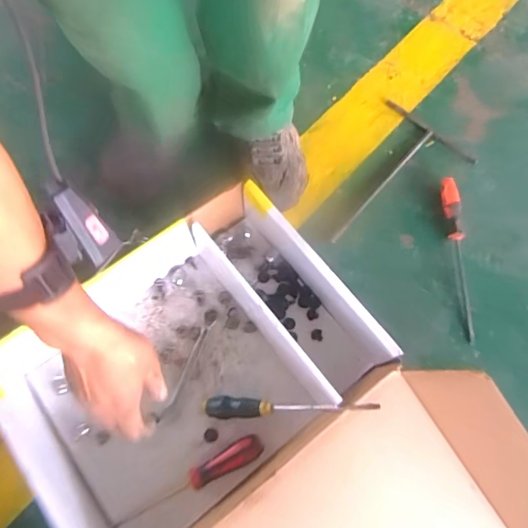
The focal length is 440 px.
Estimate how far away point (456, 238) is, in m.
0.71
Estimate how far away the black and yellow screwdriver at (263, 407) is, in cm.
58.8
